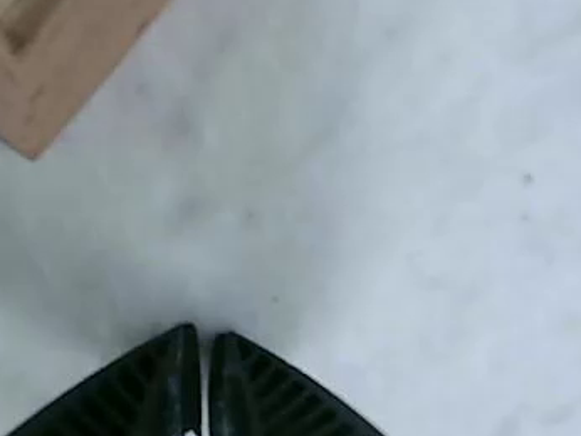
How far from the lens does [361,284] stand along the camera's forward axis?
11.4cm

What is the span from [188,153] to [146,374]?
0.107 ft

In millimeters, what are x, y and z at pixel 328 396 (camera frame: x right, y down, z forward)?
(5, 24, 103)

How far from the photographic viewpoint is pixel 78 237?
0.108 meters

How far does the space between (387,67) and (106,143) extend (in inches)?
1.55

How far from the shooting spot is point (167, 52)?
100 millimetres

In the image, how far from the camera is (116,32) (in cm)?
9.0

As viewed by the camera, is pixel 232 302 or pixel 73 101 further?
pixel 232 302

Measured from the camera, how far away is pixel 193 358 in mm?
111

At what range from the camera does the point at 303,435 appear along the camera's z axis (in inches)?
3.73

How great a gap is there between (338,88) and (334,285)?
3.0 centimetres

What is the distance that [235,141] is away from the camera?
0.105m

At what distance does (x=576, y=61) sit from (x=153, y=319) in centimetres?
7.0

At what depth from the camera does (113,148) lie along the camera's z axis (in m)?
0.104

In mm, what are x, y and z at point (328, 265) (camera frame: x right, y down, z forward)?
(6, 7, 113)

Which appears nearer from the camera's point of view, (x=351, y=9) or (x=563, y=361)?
(x=351, y=9)

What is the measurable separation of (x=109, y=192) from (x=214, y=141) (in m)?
0.017

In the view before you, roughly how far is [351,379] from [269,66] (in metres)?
0.051

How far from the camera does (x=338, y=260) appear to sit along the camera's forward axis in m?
0.113

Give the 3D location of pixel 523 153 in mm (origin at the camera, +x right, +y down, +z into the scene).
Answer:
(32, -9, 109)
